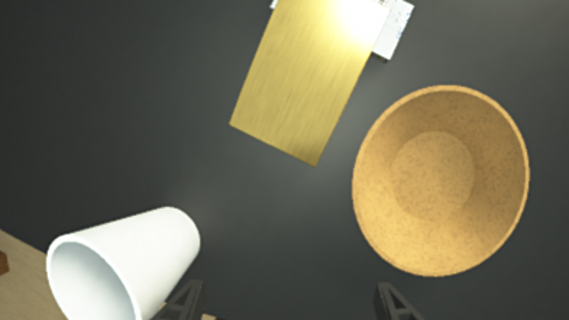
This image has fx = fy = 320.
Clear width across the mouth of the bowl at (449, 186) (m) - 0.111 m
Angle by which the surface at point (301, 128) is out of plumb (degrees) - 77°
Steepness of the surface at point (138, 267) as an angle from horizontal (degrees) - 84°
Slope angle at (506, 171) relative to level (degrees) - 51°
